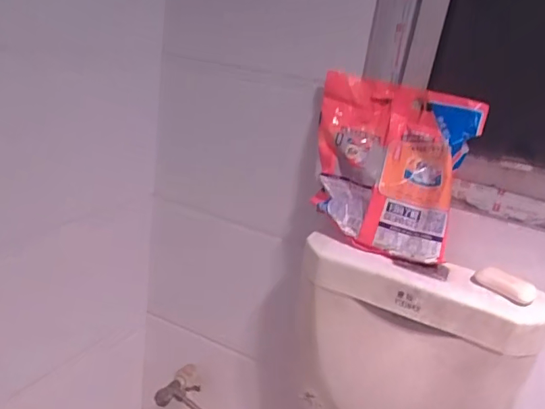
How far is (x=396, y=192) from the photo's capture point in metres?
0.797

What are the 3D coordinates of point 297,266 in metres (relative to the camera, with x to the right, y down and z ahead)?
(0.052, 0.128, 1.010)

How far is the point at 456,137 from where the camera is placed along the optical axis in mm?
769

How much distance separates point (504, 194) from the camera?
78.6 cm

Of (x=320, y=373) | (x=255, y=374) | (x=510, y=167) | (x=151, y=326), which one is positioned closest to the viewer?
(x=510, y=167)

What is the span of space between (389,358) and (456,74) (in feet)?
1.571

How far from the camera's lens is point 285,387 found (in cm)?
104.4

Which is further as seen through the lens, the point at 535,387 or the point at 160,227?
the point at 160,227

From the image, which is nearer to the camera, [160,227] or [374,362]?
[374,362]

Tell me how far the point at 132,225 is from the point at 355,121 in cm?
54.5

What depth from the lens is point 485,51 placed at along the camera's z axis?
819 mm

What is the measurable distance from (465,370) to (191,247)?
63.6 cm

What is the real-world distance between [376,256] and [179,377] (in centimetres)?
58.6

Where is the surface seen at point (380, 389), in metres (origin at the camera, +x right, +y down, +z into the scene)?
(0.178, 0.307, 0.818)

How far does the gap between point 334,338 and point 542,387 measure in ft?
1.144

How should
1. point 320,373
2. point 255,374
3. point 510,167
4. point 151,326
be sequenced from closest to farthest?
point 510,167 → point 320,373 → point 255,374 → point 151,326

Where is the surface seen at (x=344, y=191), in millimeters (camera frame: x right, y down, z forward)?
(122, -22, 843)

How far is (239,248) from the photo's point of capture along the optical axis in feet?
3.365

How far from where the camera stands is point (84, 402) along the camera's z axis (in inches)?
45.50

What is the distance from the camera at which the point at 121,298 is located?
115.0 centimetres

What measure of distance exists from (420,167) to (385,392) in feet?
1.228

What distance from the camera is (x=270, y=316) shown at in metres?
1.051

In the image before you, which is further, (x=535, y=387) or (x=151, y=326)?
(x=151, y=326)
